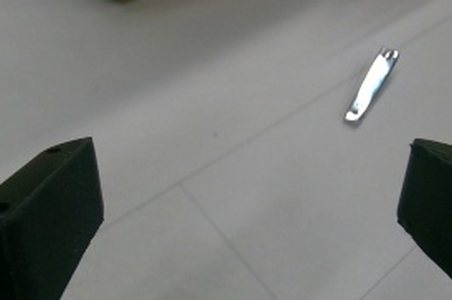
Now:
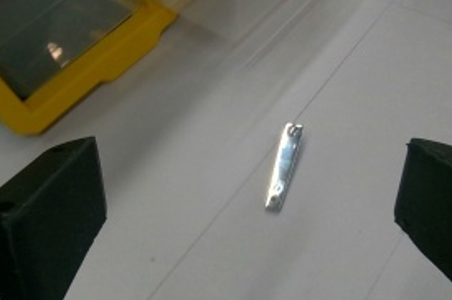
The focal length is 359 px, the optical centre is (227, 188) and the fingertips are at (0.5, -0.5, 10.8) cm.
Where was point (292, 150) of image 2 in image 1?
[384, 74]
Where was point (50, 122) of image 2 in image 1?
out of view
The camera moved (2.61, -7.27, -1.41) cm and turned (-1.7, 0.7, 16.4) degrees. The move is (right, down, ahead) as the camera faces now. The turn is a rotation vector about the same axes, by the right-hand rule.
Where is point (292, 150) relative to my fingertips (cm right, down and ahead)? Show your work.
Same point in image 1: (384, 74)
Lens distortion: small
With the camera's turn undone = (384, 74) rotated by (1.7, -0.7, -16.4) degrees = (340, 23)
Parallax in y = 23 - 150 = -127 px
Pixels from centre = 23 - 188 = -165 px
Depth = (focal length * move down - pixels from centre * move ahead) / parallax = (359 * (-7.27) - (-165) * (-1.41)) / (-127) = (-2609.93 - 232.65) / (-127) = -2842.58 / (-127) = 22.4 cm
Right of the camera = (x - centre x) * depth / focal length = (292 - 227) * 22.4 / 359 = 4.1 cm
Down from the camera = (y - centre y) * depth / focal length = (150 - 188) * 22.4 / 359 = -2.4 cm
From the fingertips = (right, down, depth) - fingertips = (4.1, -2.4, 22.4) - (0.5, -0.5, 10.8) = (3.6, -1.9, 11.6) cm
Between the fingers? no
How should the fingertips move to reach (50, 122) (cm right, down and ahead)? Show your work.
Same point in image 1: out of view, so can't triangulate
Depth ≈ 24.9 cm
Right of the camera = (x - centre x) * depth / focal length = (50 - 227) * 24.9 / 359 = -12.3 cm
Down from the camera = (y - centre y) * depth / focal length = (122 - 188) * 24.9 / 359 = -4.6 cm
From the fingertips = (right, down, depth) - fingertips = (-12.3, -4.6, 24.9) - (0.5, -0.5, 10.8) = (-12.8, -4.1, 14.1) cm
Between the fingers? no
